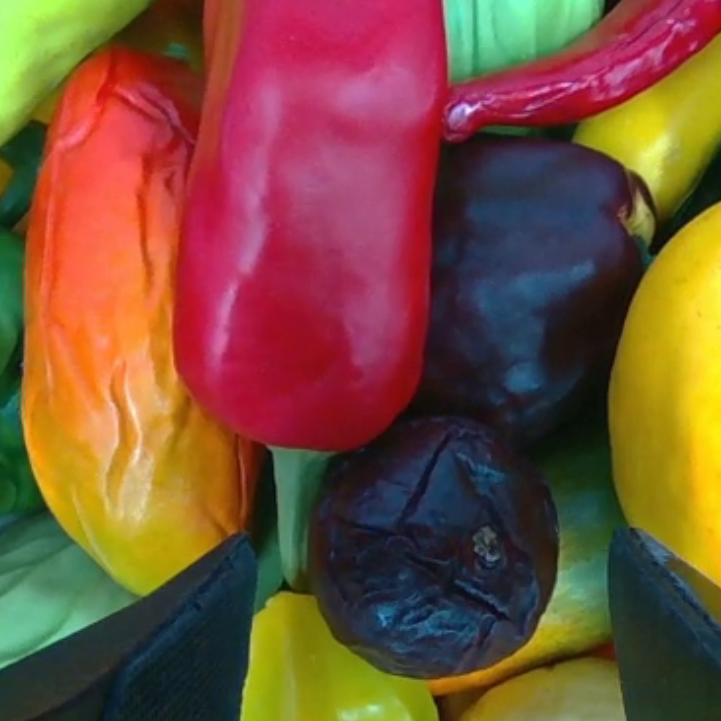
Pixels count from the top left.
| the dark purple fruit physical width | 4.8 centimeters |
